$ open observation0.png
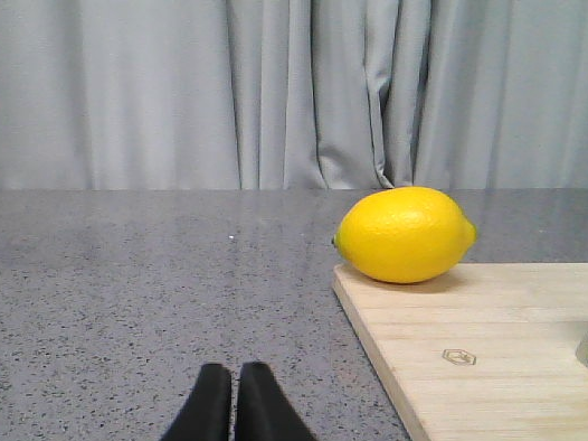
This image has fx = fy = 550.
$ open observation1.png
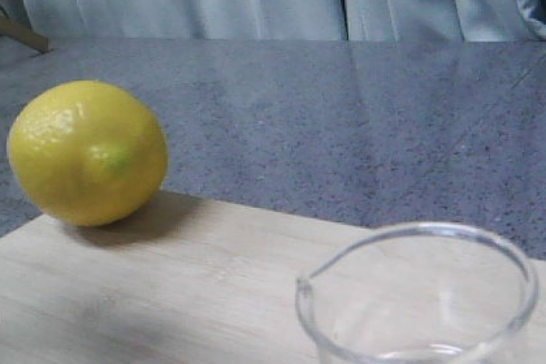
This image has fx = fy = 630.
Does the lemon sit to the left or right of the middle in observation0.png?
Right
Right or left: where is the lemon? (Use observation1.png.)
Left
